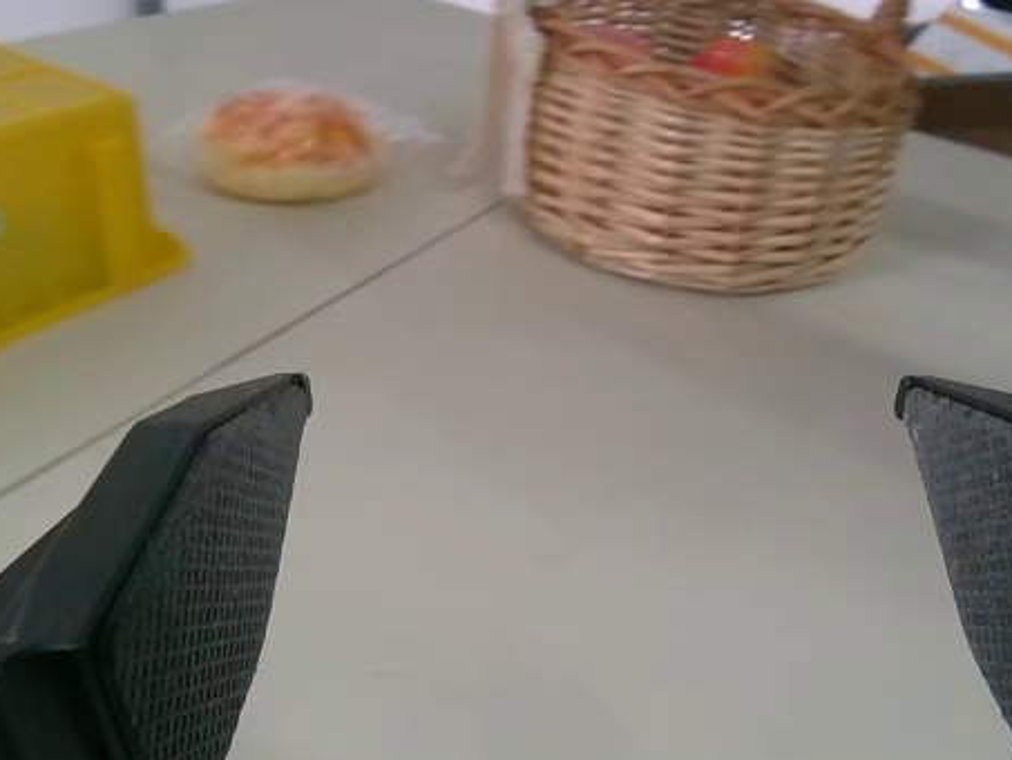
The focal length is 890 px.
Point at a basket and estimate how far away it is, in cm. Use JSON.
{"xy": [718, 137], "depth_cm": 36.9}
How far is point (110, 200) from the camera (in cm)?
35.2
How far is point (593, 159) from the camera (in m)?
0.39
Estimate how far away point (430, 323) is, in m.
0.36
